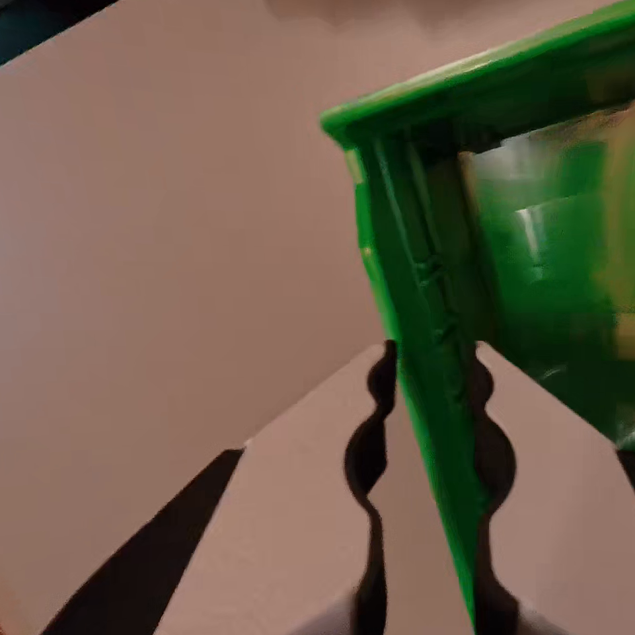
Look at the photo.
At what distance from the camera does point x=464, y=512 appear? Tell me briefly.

Point x=464, y=512 appears at a camera distance of 17.6cm.

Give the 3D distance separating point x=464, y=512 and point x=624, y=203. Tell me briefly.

Measured point to point, point x=464, y=512 and point x=624, y=203 are 14.2cm apart.

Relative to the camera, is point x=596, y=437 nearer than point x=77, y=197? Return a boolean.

True

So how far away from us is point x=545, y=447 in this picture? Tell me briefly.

The photo places point x=545, y=447 at a depth of 8.7cm.

